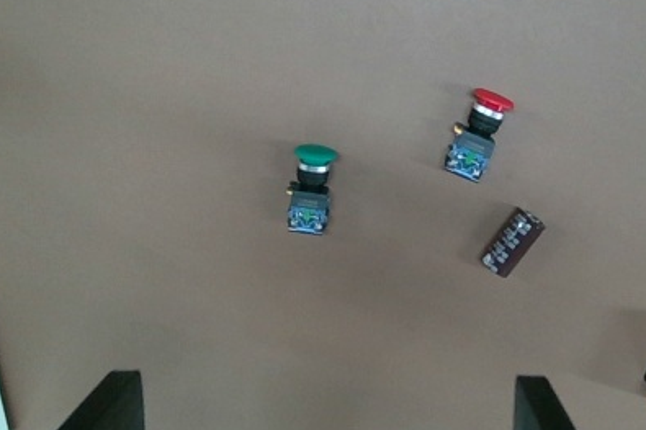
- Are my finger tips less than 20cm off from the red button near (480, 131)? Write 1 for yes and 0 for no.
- 0
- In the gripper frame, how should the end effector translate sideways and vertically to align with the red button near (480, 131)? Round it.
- To line the gripper up with the red button near (480, 131) in its own frame, it should move 11cm to the right and 4cm up.
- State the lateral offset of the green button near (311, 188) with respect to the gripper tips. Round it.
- 5cm to the left to line up with the green button near (311, 188).
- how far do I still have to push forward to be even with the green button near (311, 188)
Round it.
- It's 42cm.
